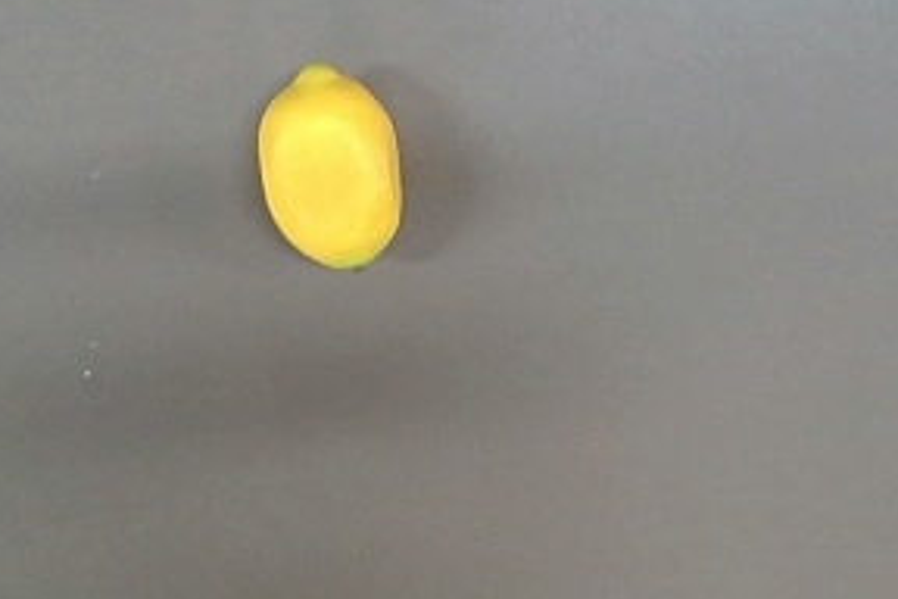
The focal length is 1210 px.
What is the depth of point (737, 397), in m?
0.588
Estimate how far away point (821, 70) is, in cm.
56.0
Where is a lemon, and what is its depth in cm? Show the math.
Position in the image: (325, 129)
Edges: (330, 67), (330, 266)
Span in pixels = 266 - 67 = 199 px
Real span: about 8.8 cm
Distance from the camera = focal length * real span / span in pixels = 1210 * 8.8 / 199 = 53.5 cm
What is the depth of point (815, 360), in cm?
58.4
